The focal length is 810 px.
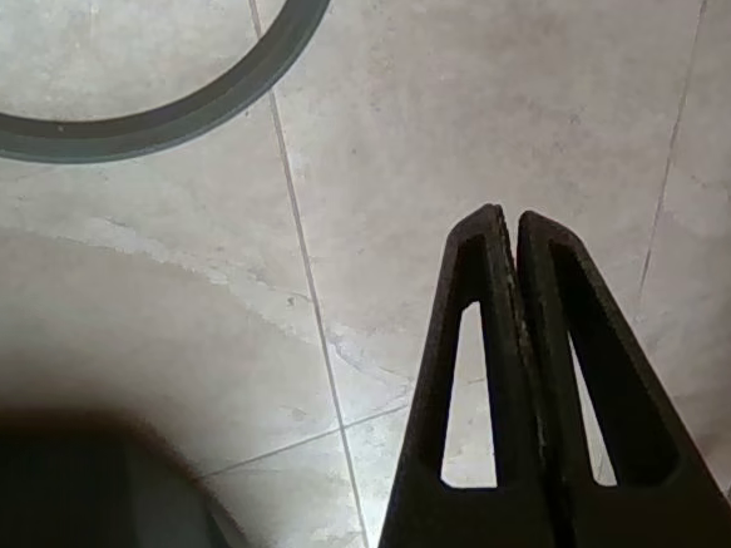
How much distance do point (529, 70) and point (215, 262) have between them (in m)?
0.243

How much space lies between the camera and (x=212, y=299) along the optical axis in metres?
0.570

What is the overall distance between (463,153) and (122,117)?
0.220m

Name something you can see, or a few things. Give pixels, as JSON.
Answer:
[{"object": "ring", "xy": [20, 4]}]

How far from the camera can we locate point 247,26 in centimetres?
44.3

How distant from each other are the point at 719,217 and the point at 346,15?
0.408 meters

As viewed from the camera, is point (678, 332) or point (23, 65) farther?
point (678, 332)

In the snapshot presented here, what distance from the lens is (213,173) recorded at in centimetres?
50.1

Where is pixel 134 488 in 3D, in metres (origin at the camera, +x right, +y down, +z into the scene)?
(-0.150, 0.142, 0.553)

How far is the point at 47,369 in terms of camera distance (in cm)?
56.8

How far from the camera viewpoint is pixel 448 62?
496 mm

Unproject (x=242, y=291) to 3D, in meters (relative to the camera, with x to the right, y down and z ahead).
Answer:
(-0.083, 0.012, 0.576)

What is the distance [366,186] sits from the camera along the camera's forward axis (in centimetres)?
54.5

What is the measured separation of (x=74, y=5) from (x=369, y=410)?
0.428 meters

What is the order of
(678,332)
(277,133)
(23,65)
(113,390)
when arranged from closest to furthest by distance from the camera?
1. (23,65)
2. (277,133)
3. (113,390)
4. (678,332)

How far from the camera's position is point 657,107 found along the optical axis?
0.575 meters

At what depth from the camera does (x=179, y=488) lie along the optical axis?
0.649 m

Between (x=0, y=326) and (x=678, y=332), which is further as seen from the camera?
(x=678, y=332)
